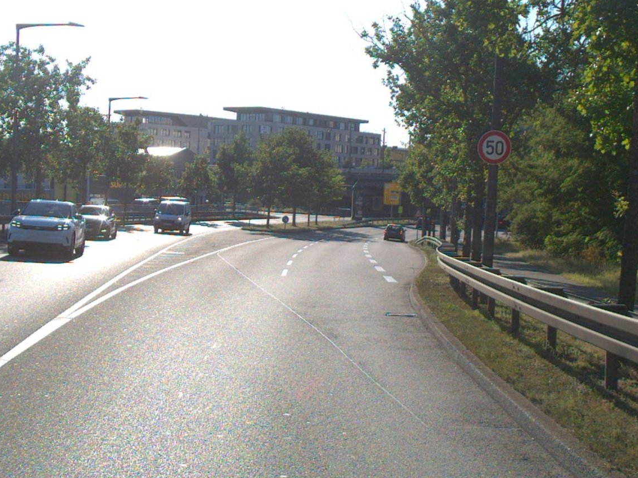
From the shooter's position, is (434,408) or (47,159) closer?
(434,408)

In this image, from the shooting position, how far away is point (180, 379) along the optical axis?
829 centimetres

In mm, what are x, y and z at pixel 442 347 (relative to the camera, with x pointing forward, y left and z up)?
(11587, -1549, -1302)

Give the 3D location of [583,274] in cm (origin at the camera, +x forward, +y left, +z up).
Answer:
(2921, -834, -105)

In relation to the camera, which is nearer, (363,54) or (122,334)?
(122,334)

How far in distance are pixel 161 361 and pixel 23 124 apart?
3793 cm

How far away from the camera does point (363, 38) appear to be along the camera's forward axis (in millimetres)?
22566

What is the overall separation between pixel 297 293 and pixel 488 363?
9449mm

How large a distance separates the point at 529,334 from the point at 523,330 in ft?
0.28

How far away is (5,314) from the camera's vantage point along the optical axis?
1251 cm

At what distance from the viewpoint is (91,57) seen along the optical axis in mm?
44197

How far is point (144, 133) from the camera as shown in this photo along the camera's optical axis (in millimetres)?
70892

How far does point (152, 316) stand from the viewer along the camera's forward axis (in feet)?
42.9

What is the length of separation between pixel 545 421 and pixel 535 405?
1.64 ft

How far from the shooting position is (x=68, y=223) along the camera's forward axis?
26408mm

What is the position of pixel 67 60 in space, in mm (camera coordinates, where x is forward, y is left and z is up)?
(45471, 12866, 8682)

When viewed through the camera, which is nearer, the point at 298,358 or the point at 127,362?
the point at 127,362

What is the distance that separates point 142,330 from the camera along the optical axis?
37.9 feet

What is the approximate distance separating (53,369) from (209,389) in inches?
65.3

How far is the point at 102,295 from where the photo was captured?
52.4 ft

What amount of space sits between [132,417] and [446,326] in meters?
6.69

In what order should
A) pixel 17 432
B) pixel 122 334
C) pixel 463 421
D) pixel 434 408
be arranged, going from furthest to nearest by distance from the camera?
pixel 122 334 > pixel 434 408 > pixel 463 421 > pixel 17 432

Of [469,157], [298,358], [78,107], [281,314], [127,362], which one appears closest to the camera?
[127,362]
